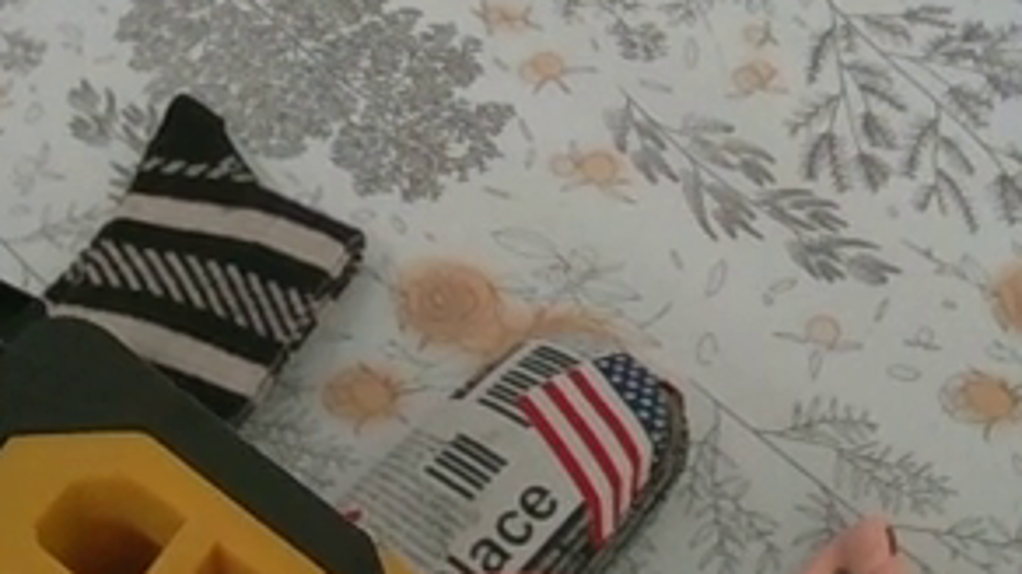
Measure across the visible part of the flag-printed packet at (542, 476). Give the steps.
Physical size ≈ 6.1 cm
Opposite edges: (449, 398), (626, 547)
Size in the image = √((626 - 449)² + (547 - 398)²) = 231 px
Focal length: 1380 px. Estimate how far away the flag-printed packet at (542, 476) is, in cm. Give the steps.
Distance = focal length × physical size / size in the image = 1380 × 6.1 / 231 = 36.4 cm
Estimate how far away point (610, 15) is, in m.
0.47
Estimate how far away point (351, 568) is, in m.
0.12
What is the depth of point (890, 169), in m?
0.43
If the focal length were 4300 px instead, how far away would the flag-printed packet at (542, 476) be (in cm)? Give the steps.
Distance = focal length × physical size / size in the image = 4300 × 6.1 / 231 = 113.5 cm
